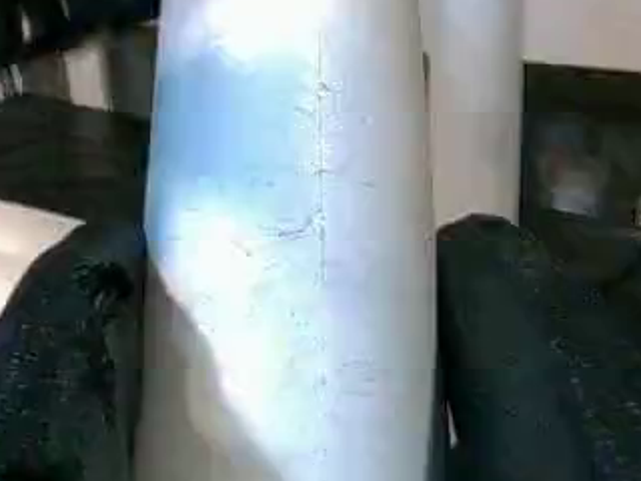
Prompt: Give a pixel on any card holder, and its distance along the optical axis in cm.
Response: Can't see any card holder

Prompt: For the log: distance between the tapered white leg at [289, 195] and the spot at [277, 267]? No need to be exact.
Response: 1 cm

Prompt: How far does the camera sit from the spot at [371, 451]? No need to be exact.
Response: 9 cm

